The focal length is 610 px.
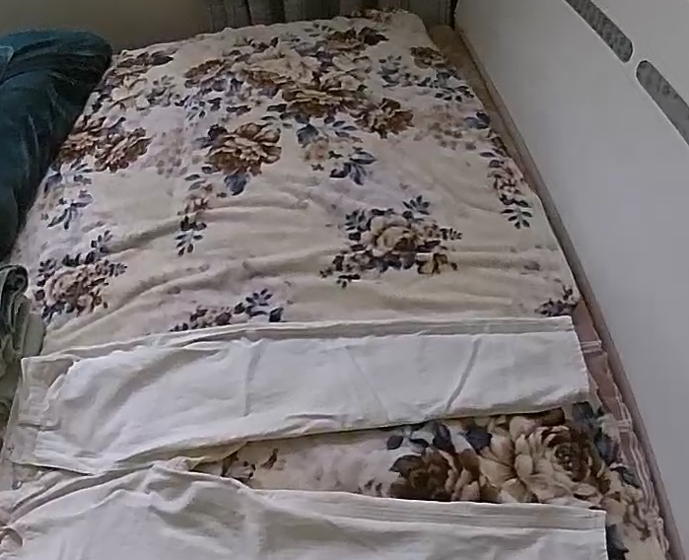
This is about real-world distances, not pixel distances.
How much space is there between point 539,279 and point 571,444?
0.27m

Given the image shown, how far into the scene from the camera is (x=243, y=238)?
978 millimetres

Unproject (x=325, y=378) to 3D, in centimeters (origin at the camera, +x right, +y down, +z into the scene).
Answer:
(-2.4, 12.5, 78.1)

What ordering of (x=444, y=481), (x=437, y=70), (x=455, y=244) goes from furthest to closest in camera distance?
(x=437, y=70), (x=455, y=244), (x=444, y=481)

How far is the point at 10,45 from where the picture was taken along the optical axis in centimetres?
123.7

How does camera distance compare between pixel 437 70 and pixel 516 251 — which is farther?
pixel 437 70

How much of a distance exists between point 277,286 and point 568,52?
615mm

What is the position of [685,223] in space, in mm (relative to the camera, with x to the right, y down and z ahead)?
(400, -90, 659)

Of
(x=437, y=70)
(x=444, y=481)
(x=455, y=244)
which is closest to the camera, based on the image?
(x=444, y=481)

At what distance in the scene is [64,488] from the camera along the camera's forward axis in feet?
2.29

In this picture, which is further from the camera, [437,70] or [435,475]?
[437,70]

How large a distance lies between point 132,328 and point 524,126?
776mm

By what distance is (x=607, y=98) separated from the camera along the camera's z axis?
32.74 inches

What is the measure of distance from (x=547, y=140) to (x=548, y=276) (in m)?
0.29

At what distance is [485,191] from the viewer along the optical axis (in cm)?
100.9

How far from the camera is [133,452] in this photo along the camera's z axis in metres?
0.72

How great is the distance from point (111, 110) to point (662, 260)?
3.801 ft

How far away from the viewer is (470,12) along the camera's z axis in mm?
1409

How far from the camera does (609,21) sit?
0.82m

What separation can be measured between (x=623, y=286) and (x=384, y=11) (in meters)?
1.06

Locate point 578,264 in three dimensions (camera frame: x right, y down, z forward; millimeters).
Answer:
(357, -36, 911)

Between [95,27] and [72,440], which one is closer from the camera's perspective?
[72,440]

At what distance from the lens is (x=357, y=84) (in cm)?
125.4
